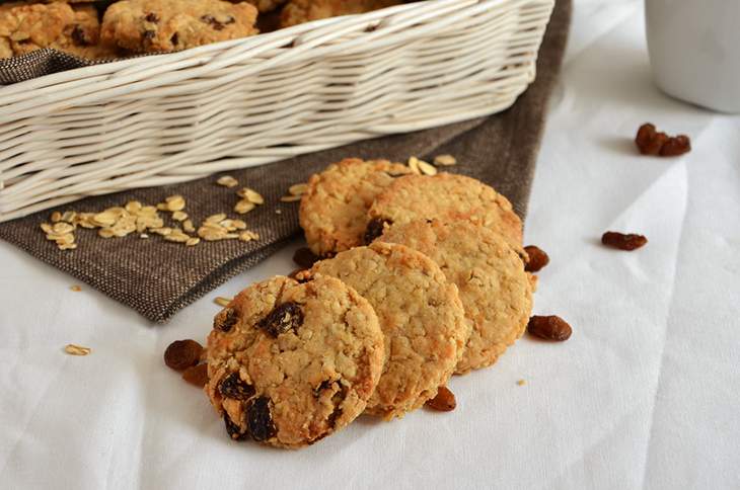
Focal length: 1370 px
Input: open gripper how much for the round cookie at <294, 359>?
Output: 6.3 cm
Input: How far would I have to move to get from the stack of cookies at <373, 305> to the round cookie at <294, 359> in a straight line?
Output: 3.8 cm
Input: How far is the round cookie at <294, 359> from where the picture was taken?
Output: 46.6 cm
